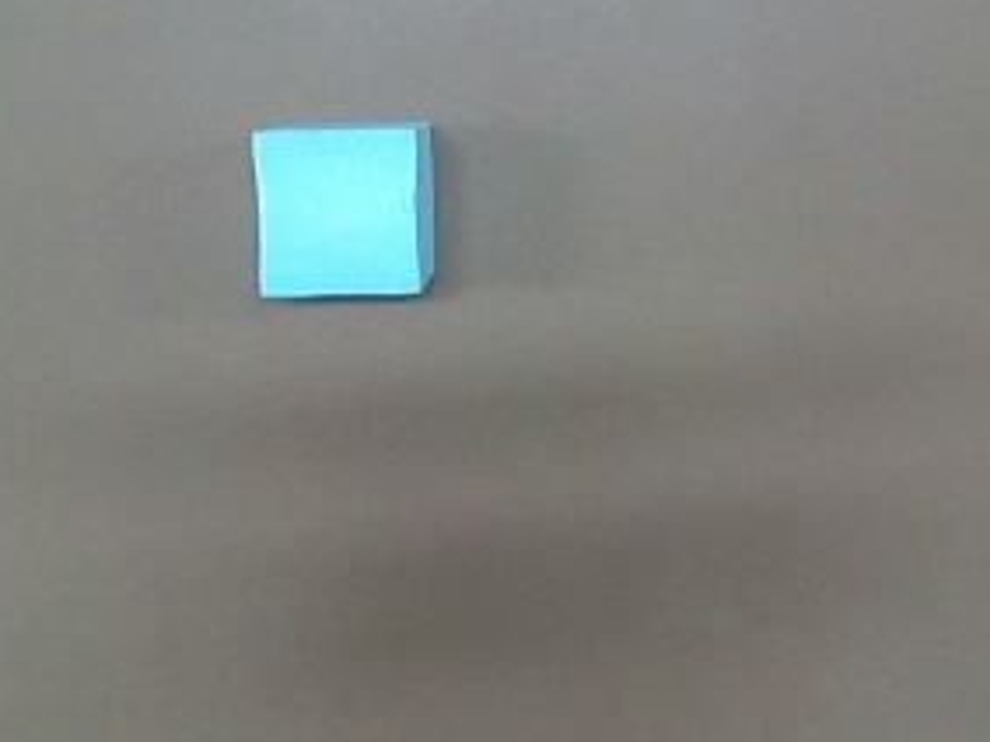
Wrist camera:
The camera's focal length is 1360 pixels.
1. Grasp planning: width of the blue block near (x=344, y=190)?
2.5 in
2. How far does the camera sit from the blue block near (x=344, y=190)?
19.6 in
